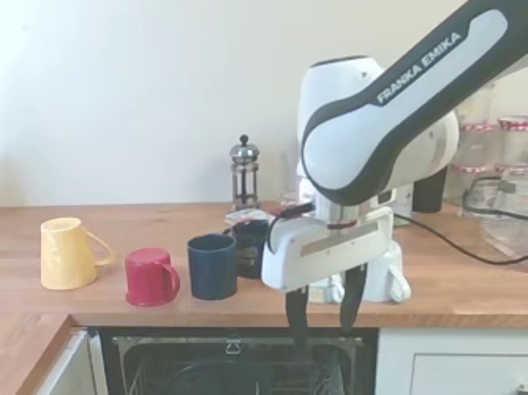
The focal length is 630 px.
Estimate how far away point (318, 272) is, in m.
0.768
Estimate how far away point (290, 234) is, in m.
0.721
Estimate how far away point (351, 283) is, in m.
0.830
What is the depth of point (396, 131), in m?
0.552
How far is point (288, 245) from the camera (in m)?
0.724
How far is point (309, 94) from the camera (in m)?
0.701
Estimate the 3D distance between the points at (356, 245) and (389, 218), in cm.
6.0
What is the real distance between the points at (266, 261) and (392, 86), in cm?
26.1
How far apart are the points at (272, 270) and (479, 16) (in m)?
0.340
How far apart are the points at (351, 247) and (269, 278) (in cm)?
12.5
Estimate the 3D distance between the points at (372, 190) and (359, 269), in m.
0.247
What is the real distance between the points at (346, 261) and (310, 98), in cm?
21.2
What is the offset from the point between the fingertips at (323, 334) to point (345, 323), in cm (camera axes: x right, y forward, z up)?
3.4, 1.7, 1.3
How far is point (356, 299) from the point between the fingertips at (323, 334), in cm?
6.4
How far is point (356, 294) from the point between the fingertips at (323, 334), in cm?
6.8
